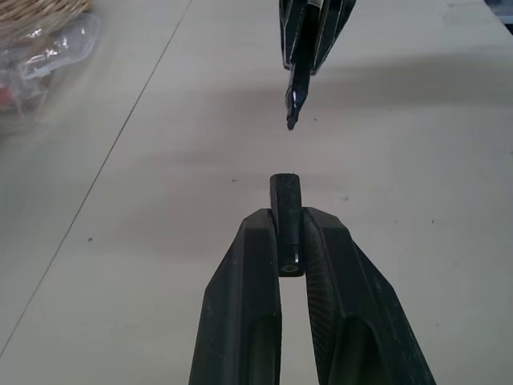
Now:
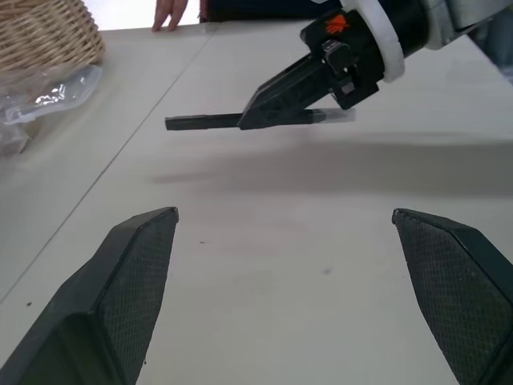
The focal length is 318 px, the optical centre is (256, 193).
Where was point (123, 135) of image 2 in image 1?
[136, 87]
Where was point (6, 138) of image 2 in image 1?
[26, 93]
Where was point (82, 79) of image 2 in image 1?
[83, 29]
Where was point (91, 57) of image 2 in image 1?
[83, 5]
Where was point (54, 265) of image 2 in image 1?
[103, 206]
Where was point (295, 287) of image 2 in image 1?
[321, 209]
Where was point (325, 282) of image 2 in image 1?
[346, 203]
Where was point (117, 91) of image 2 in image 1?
[117, 41]
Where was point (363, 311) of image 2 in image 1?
[379, 223]
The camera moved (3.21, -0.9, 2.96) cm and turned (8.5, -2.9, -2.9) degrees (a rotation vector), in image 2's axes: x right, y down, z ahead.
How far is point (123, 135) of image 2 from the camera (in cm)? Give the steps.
Match in image 1: (136, 87)
Lens distortion: small
Without the rotation = (136, 87) rotated by (-8.5, 2.9, 2.9) degrees = (162, 133)
Parallax in x = 162 - 123 = 39 px
Pixels from centre = 162 - 256 = -94 px
Depth = (focal length * move right - pixels from centre * move ahead) / parallax = (318 * 3.21 - (-94) * 2.96) / 39 = (1020.78 - (-278.24)) / 39 = 1299.02 / 39 = 33.3 cm
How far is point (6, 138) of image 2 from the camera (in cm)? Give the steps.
Match in image 1: (26, 93)
Lens distortion: too large to triangulate
Depth by eye: about 29.0 cm
